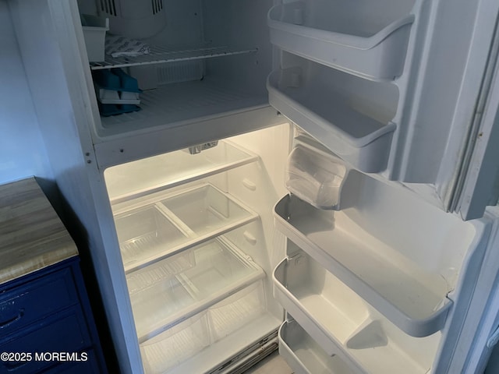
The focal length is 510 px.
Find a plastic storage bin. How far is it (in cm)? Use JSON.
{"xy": [337, 109], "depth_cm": 139.9}
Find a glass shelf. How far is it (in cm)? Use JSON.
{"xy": [171, 170], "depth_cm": 213.5}
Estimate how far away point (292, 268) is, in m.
1.962
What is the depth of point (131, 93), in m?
1.667
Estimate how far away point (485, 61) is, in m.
0.999
